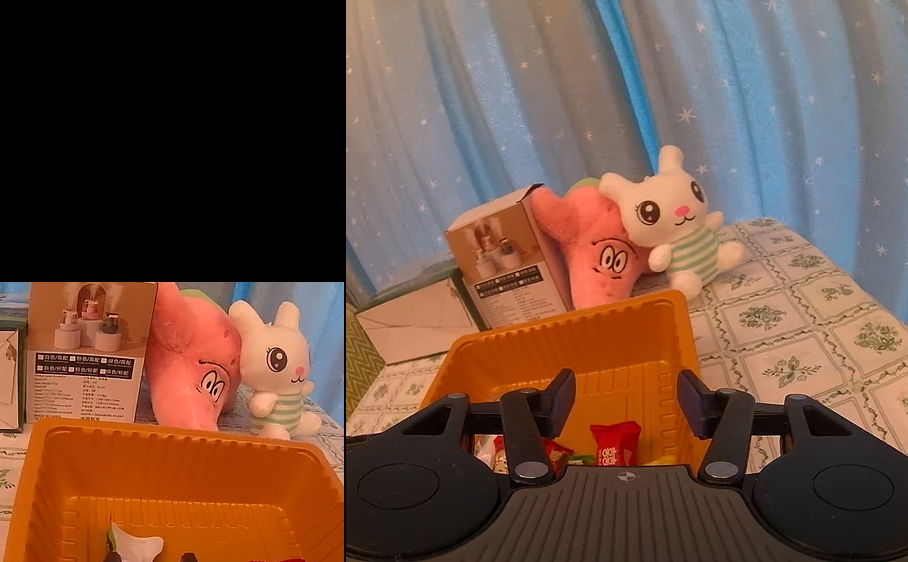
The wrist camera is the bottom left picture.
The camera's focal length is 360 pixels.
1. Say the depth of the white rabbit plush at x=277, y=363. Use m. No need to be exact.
0.41 metres
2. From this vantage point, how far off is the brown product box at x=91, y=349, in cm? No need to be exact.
38 centimetres
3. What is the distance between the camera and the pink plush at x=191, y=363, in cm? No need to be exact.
43 centimetres
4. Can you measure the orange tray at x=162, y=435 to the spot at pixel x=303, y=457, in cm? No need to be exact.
14 centimetres
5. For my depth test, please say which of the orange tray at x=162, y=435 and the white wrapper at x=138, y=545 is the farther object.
the orange tray
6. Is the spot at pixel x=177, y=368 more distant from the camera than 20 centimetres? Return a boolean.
true
